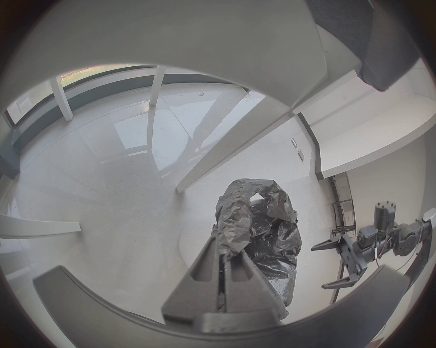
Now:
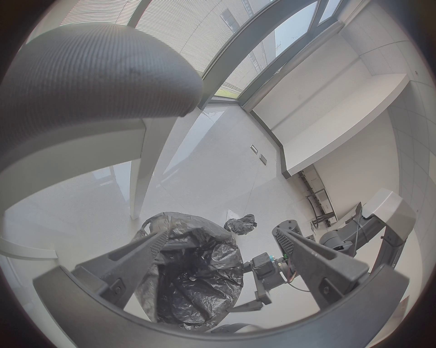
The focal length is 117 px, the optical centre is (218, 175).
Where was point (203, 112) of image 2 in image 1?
[248, 95]
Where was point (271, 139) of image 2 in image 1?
[308, 136]
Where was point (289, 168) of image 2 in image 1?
[324, 170]
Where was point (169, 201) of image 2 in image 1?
[217, 181]
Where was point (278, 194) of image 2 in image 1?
[309, 194]
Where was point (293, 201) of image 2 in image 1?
[320, 204]
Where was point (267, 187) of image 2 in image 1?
[302, 184]
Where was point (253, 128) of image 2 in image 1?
[293, 120]
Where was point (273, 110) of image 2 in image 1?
[315, 105]
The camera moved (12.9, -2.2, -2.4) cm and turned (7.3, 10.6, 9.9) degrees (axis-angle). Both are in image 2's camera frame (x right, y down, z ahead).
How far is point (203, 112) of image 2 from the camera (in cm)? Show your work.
In image 1: (248, 95)
Lens distortion: too large to triangulate
Depth ≈ 104.6 cm
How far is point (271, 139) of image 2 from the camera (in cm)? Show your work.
In image 1: (308, 136)
Lens distortion: too large to triangulate
Depth ≈ 226.3 cm
